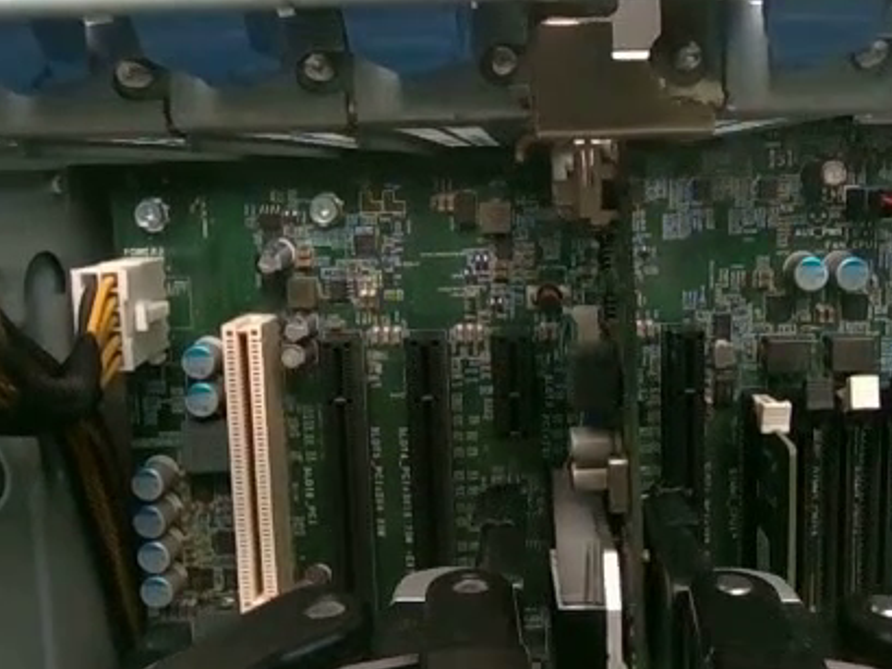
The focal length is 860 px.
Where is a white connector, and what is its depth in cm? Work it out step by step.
Location: (140, 284)
Edge pixels: (113, 260), (134, 369)
Size in pixels = √((134 - 113)² + (369 - 260)²) = 111 px
Real size ≈ 2.4 cm
Depth = focal length × real size / size in pixels = 860 × 2.4 / 111 = 18.6 cm
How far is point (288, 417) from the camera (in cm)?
20.9
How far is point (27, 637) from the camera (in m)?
0.18
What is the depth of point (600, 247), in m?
0.20
